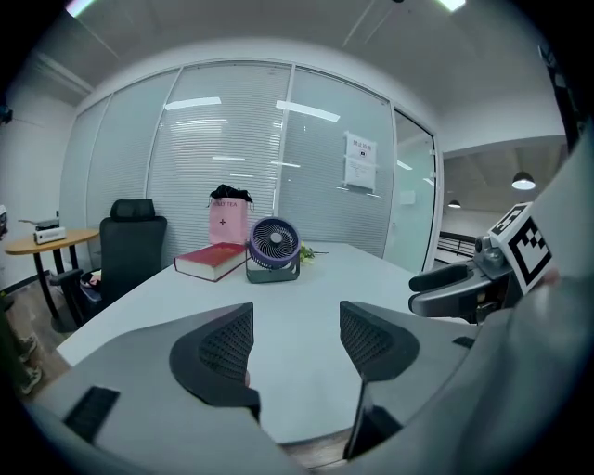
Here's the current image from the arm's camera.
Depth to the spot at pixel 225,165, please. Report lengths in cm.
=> Roughly 88.9 centimeters from the viewpoint.
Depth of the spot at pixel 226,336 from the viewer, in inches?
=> The depth is 2.4 inches.
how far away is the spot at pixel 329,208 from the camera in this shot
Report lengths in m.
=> Approximately 1.112 meters.
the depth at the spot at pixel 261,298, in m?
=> Close to 0.324 meters.
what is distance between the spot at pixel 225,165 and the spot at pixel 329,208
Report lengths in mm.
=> Best guess: 853 millimeters.
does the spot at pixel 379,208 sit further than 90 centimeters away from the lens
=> Yes
